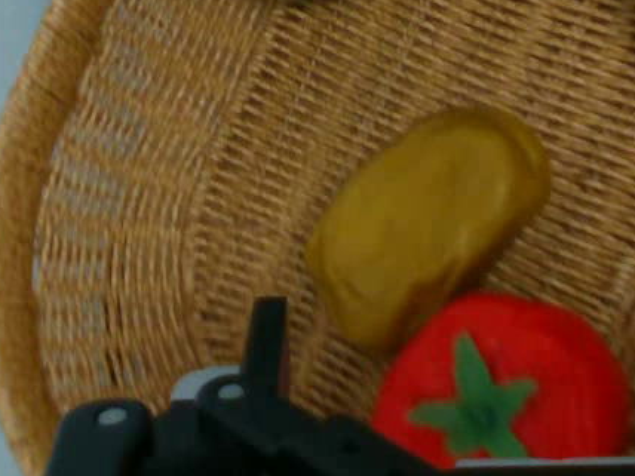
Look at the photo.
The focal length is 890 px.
In this picture, how far from the camera is the red tomato seen at column 508, row 375? Give it in inches. Answer in a sentence.
The depth is 9.7 in.
the brownish-yellow potato seen at column 428, row 221 further than 30 in from cam
True or false?
false
Estimate the camera's range to the surface at column 551, row 157. Give it in inches. Answer in a sentence.
I'd say 12.1 in.
